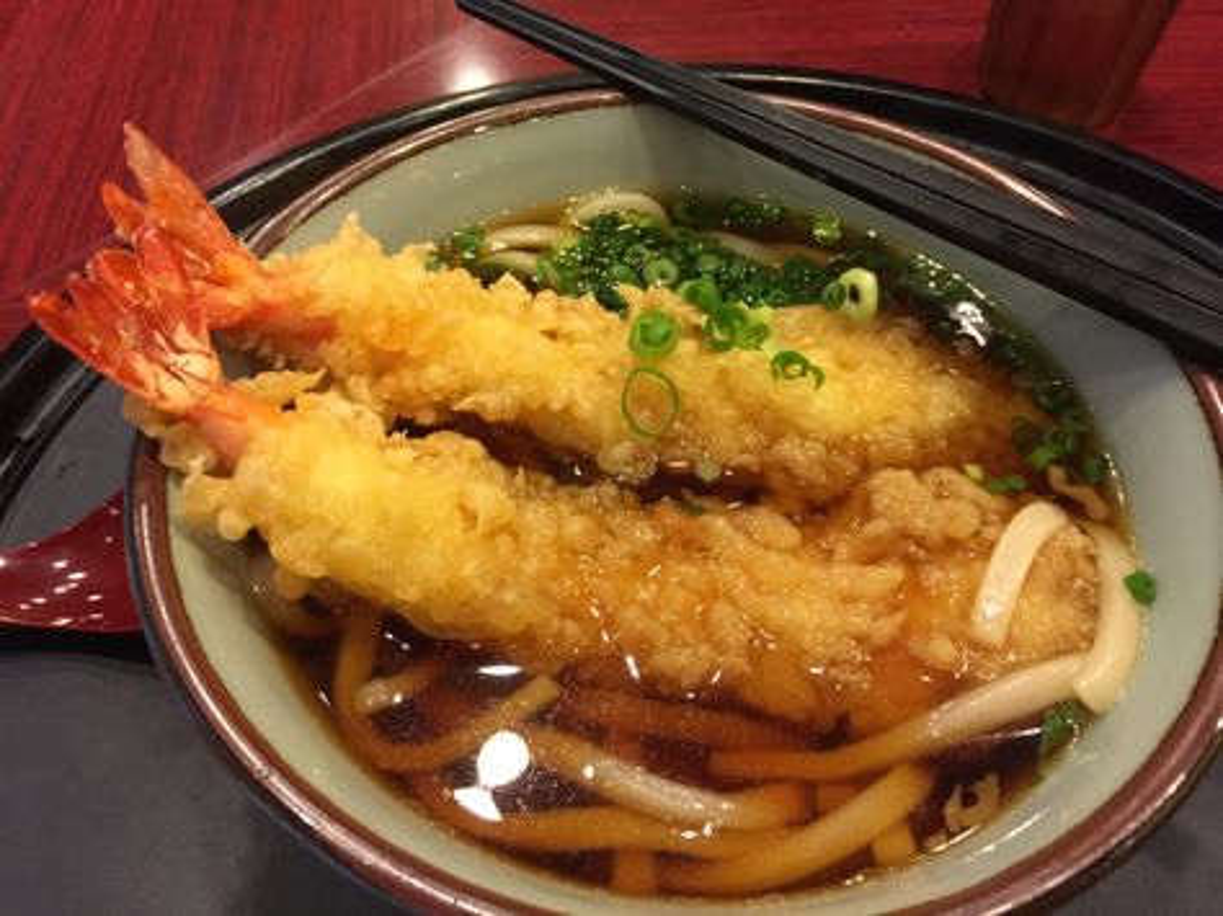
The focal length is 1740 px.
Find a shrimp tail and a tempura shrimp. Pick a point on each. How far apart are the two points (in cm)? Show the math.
Shrimp tail: at (148, 336), depth ~ 26.7 cm
Tempura shrimp: at (574, 535), depth ~ 29.3 cm
Difference across the image ~ 7.2 cm
Depth difference = 29.3 - 26.7 = 2.6 cm
Distance = sqrt(difference across the image**2 + depth difference**2) = sqrt(7.2**2 + 2.6**2) = 7.7 cm
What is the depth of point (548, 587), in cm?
28.7
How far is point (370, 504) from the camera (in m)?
0.271
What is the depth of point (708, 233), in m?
0.345
